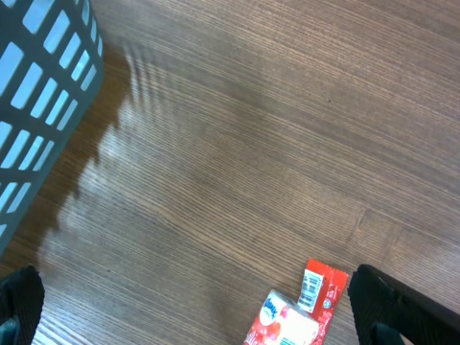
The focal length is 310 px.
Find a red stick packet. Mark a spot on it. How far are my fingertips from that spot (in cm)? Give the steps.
Where the fingertips would meet: pixel (195, 283), depth ~ 9.5 cm
Red stick packet: pixel (324, 284), depth ~ 27.0 cm
Forward = object depth - fingertip depth = 27.0 - 9.5 = 17.5 cm
Right of the fingertips ~ 11.1 cm
Down from the fingertips ~ 6.3 cm
Total distance = sqrt(forward**2 + right**2 + down**2) = sqrt(17.5**2 + 11.1**2 + 6.3**2) = 21.7 cm
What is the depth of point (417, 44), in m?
0.298
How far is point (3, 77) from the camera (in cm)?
14.9
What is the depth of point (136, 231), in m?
0.282
